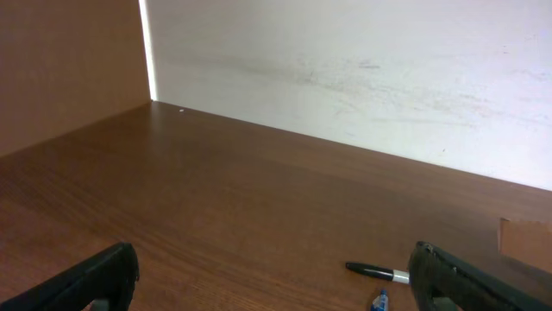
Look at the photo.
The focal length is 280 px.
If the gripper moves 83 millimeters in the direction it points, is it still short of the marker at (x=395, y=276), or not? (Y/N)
Y.

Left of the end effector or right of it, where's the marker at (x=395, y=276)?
right

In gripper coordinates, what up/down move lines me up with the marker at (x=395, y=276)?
Down by 181 millimeters.

